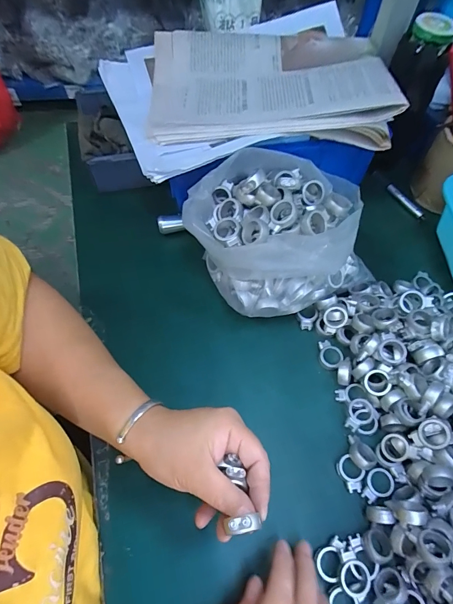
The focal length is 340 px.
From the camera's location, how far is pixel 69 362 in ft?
0.92

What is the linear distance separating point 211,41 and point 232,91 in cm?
10.0

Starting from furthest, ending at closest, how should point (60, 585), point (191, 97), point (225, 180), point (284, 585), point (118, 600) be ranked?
point (191, 97)
point (225, 180)
point (118, 600)
point (284, 585)
point (60, 585)

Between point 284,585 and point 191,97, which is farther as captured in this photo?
point 191,97

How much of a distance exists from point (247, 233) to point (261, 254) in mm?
27

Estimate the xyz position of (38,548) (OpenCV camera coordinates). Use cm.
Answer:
(-10.6, 14.1, 18.6)

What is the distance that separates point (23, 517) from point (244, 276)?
0.822 ft

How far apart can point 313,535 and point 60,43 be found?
2.52m

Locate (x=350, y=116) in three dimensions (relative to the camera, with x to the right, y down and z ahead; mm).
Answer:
(136, -196, 380)

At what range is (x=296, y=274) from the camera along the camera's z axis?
0.33m

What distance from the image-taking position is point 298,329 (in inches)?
15.17

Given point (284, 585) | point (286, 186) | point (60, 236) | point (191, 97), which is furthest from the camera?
point (60, 236)

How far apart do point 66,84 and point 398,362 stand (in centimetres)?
235.9

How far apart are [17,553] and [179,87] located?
1.571 ft

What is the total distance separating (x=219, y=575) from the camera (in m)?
0.26

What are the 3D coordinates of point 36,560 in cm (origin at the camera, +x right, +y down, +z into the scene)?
(-10.7, 14.7, 18.4)

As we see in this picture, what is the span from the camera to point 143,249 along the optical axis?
18.03 inches

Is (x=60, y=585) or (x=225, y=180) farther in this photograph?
(x=225, y=180)

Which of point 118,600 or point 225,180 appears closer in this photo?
point 118,600

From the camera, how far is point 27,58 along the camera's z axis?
2132 millimetres

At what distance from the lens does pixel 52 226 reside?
5.026 feet

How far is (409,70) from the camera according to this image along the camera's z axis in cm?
41.1

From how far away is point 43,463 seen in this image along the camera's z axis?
0.20 m
